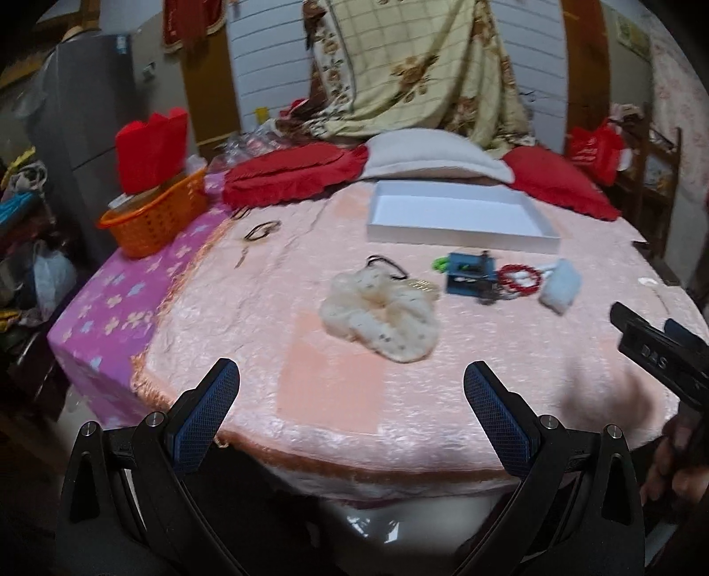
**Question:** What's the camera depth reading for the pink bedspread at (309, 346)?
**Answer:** Roughly 28.1 centimetres

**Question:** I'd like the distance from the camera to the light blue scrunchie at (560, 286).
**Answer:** Roughly 26.8 centimetres

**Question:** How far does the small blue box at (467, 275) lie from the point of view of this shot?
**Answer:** Roughly 30.5 centimetres

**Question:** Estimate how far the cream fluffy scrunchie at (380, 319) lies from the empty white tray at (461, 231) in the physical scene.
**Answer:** Roughly 21.2 centimetres

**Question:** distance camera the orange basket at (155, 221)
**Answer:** Roughly 47.2 centimetres

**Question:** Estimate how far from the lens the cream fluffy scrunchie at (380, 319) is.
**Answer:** Roughly 27.4 centimetres

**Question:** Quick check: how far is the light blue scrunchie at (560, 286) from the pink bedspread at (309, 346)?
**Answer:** Roughly 31.2 centimetres

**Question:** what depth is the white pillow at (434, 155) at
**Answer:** Roughly 58.7 centimetres

